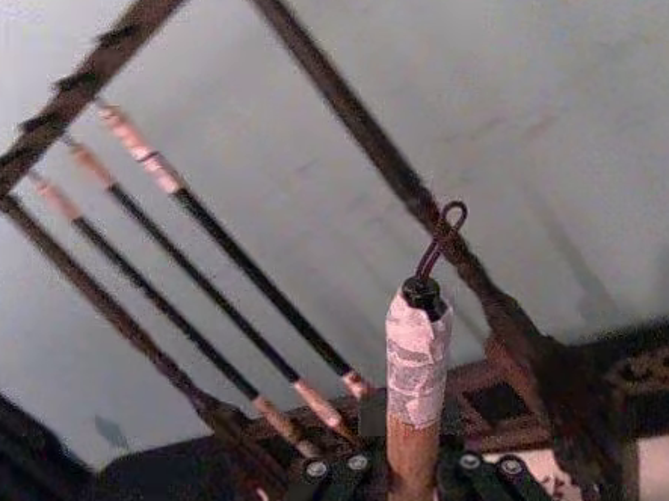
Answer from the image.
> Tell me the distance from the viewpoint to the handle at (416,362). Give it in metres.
0.13 m, roughly.
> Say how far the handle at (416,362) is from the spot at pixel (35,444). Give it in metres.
It comes to 1.00 m.
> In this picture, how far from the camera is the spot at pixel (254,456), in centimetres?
45 cm or so.
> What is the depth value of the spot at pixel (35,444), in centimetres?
Estimated at 97 cm.
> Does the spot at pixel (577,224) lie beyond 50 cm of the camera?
no
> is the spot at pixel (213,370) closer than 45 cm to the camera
no
